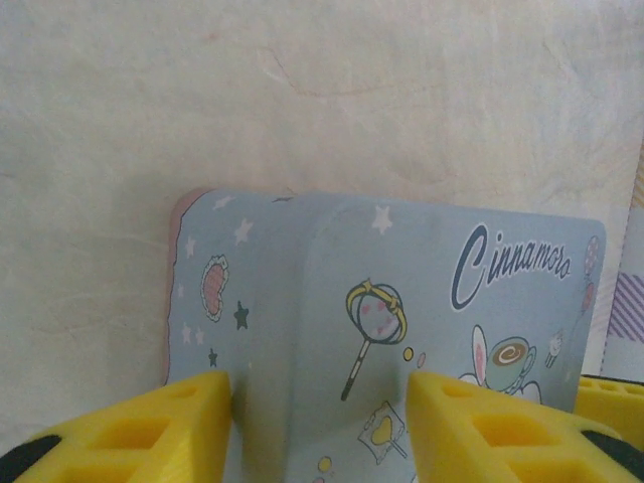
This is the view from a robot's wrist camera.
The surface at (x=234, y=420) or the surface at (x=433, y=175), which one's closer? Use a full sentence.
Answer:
Measured from the camera, the closer of the surface at (x=433, y=175) and the surface at (x=234, y=420) is the surface at (x=234, y=420).
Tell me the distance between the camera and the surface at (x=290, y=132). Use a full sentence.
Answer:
In this image, the depth of the surface at (x=290, y=132) is roughly 15.1cm.
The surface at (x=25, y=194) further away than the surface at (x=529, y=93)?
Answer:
no
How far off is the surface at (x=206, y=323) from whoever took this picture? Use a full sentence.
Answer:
The estimated depth of the surface at (x=206, y=323) from the camera is 10.8cm.
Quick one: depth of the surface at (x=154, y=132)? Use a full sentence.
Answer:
From the lens, the surface at (x=154, y=132) is about 12.0cm away.
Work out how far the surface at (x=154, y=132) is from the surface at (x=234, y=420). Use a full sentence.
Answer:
The vector from the surface at (x=154, y=132) to the surface at (x=234, y=420) has a length of 8.6cm.
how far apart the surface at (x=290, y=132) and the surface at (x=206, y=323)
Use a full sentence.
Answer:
The segment joining the surface at (x=290, y=132) and the surface at (x=206, y=323) has a length of 8.0cm.
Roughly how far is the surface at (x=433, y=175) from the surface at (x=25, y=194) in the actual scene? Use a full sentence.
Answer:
A straight line from the surface at (x=433, y=175) to the surface at (x=25, y=194) would be 17.8cm long.
